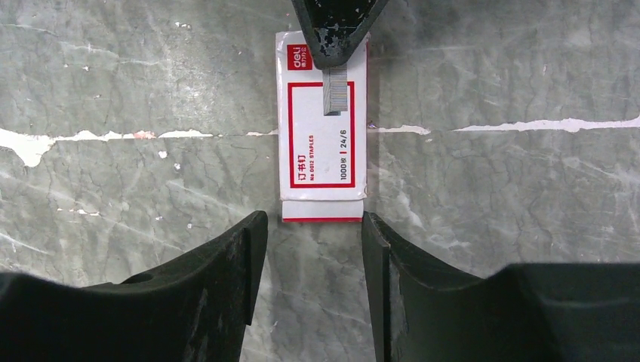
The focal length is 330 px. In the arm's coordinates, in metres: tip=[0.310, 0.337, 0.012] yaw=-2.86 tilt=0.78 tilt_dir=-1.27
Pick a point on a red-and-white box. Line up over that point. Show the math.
Red-and-white box: at (323, 139)
Going straight down, the gripper lands at: (313, 220)
Gap right in the image: about 0.004 m
Gap up in the image: about 0.036 m
Image right, in the arm's axes = (cos(yaw), sin(yaw)) = (cos(-2.86), sin(-2.86)) = (-0.961, -0.278)
Image up, in the arm's axes = (-sin(yaw), cos(yaw)) = (0.278, -0.961)
Move = gap right * image right + gap up * image up = 0.004 * (-0.961, -0.278) + 0.036 * (0.278, -0.961) = (0.006, -0.036) m
Goal = tip + move = (0.310, 0.337) + (0.006, -0.036) = (0.316, 0.301) m
Distance to move = sqrt(0.006^2 + (-0.036)^2) = 0.036 m
Lined up before the move (within 0.02 m)? 0.036 >= 0.02, so no
